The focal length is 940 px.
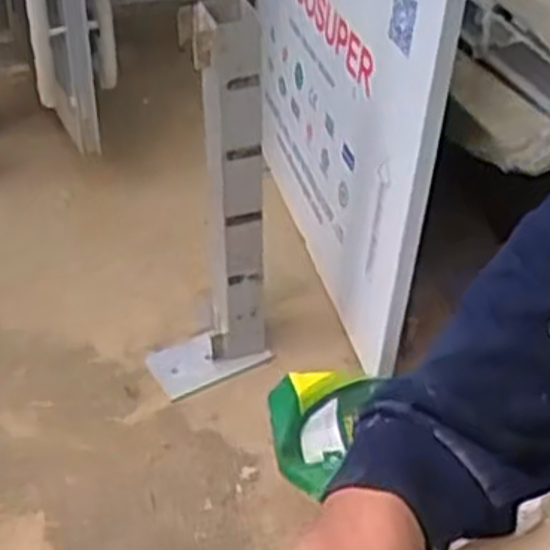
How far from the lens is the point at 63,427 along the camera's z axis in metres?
1.823

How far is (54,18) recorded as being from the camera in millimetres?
2195

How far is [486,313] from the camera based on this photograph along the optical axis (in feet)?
1.428

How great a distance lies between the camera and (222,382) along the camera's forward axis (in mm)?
1936

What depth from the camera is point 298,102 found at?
2.141 meters

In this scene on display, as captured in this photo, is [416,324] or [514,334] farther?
[416,324]

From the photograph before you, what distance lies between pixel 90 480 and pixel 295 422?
42.5 cm

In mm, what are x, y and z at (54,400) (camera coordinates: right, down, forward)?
(-447, 252, 1898)

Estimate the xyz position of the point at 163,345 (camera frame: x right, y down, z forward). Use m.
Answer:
(-0.249, 0.154, 2.087)

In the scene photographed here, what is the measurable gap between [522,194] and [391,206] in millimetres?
356

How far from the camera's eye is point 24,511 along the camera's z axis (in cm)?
168.5

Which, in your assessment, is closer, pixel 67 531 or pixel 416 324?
pixel 67 531

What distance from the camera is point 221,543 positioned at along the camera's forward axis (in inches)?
64.25

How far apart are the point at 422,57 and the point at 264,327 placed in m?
0.667

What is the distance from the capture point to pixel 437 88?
1.509 m

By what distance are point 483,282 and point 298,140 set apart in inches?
69.84

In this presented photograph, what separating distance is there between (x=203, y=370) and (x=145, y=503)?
0.354 m

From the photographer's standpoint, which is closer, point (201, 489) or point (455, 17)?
point (455, 17)

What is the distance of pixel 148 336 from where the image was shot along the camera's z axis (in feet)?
6.857

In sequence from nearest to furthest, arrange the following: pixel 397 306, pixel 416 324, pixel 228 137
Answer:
1. pixel 228 137
2. pixel 397 306
3. pixel 416 324

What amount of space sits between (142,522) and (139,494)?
0.065 meters

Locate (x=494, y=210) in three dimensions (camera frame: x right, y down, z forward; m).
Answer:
(0.440, -0.131, 1.917)

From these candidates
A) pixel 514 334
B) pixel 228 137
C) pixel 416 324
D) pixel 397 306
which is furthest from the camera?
pixel 416 324
